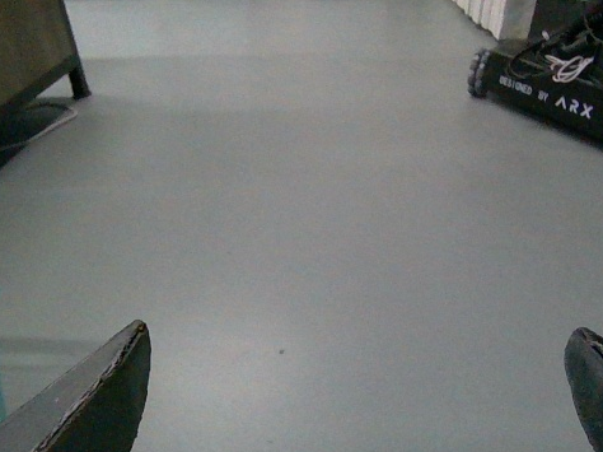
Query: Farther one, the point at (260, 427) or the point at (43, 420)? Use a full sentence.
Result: From the camera's viewpoint, the farther of the point at (260, 427) and the point at (43, 420) is the point at (260, 427).
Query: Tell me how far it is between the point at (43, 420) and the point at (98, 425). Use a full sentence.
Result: The distance of the point at (43, 420) from the point at (98, 425) is about 0.9 centimetres.
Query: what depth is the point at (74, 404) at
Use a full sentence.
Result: As far as I can tell, the point at (74, 404) is 7.5 centimetres from the camera.
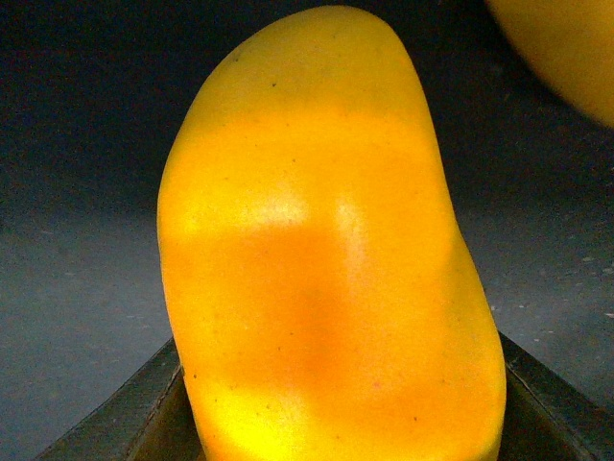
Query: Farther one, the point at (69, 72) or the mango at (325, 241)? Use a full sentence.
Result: From the camera's viewpoint, the farther of the point at (69, 72) and the mango at (325, 241) is the point at (69, 72).
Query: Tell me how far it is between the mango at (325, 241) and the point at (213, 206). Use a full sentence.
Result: The distance of the mango at (325, 241) from the point at (213, 206) is about 2.0 centimetres.
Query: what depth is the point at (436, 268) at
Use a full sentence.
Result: As far as I can tell, the point at (436, 268) is 6.3 centimetres from the camera.
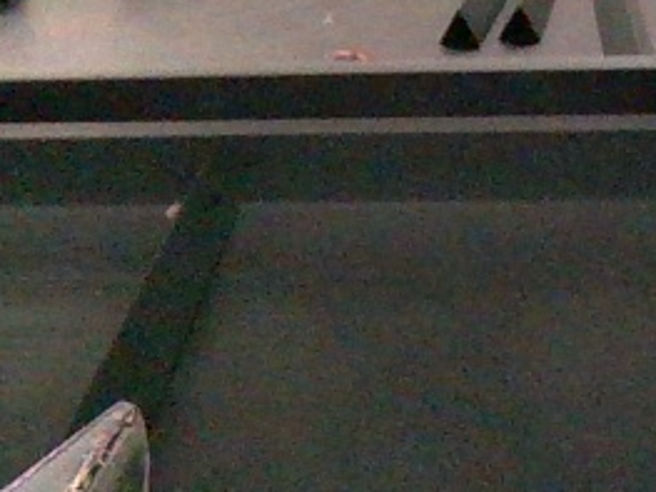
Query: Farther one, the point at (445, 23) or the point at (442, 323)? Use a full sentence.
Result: From the camera's viewpoint, the farther of the point at (445, 23) and the point at (442, 323) is the point at (445, 23).
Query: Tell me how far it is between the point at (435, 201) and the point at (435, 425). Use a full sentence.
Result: The distance of the point at (435, 201) from the point at (435, 425) is about 27.0 centimetres.
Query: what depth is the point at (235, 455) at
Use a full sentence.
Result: As far as I can tell, the point at (235, 455) is 65.0 centimetres from the camera.
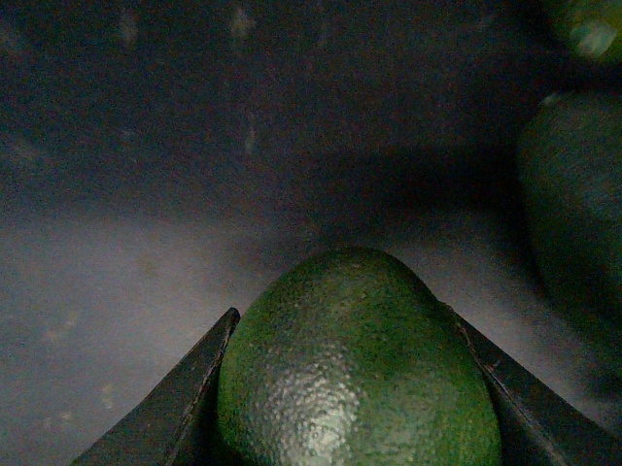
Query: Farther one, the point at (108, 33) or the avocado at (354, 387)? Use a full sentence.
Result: From the camera's viewpoint, the farther of the point at (108, 33) and the avocado at (354, 387) is the point at (108, 33).
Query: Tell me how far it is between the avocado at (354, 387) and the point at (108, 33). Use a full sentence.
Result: The distance of the avocado at (354, 387) from the point at (108, 33) is about 14.2 centimetres.
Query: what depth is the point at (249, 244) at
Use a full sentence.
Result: As far as I can tell, the point at (249, 244) is 13.5 centimetres from the camera.
